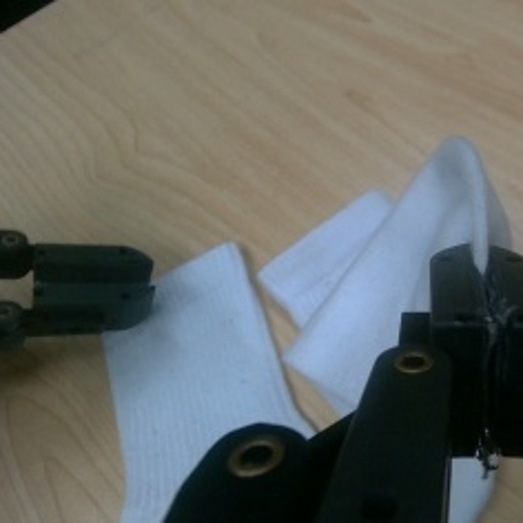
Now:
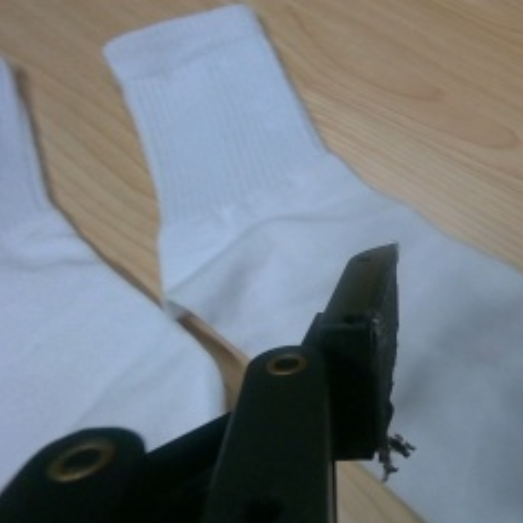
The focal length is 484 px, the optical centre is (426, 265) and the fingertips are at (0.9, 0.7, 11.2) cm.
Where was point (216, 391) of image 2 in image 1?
out of view
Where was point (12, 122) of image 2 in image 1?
[247, 315]
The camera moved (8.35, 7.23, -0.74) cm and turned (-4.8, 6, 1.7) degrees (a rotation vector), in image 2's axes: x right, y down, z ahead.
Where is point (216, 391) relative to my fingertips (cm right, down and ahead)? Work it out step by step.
Match in image 1: out of view, so can't triangulate
Depth: about 16.3 cm
Right of the camera = (x - centre x) * depth / focal length = (216 - 426) * 16.3 / 484 = -7.1 cm
Down from the camera = (y - centre y) * depth / focal length = (391 - 265) * 16.3 / 484 = 4.2 cm
Offset = (right, down, depth) - fingertips = (-7.1, 4.2, 16.3) - (0.9, 0.7, 11.2) = (-8.0, 3.5, 5.1) cm
Would closing now pinch that exact spot? no
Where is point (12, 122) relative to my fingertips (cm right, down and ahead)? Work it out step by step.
Match in image 1: (247, 315)
Lens distortion: small
Without the rotation = (247, 315) rotated by (4.8, -6, -1.7) degrees = (189, 282)
Parallax in x = 189 - 12 = 177 px
Pixels from centre = 189 - 426 = -237 px
Depth = (focal length * move right - pixels from centre * move ahead) / parallax = (484 * 8.35 - (-237) * (-0.74)) / 177 = (4041.4 - 175.38) / 177 = 3866.02 / 177 = 21.8 cm
Right of the camera: about -18.9 cm
Down from the camera: about -6.5 cm
Offset = (right, down, depth) - fingertips = (-18.9, -6.5, 21.8) - (0.9, 0.7, 11.2) = (-19.8, -7.2, 10.6) cm
Would closing now pinch that exact spot? no
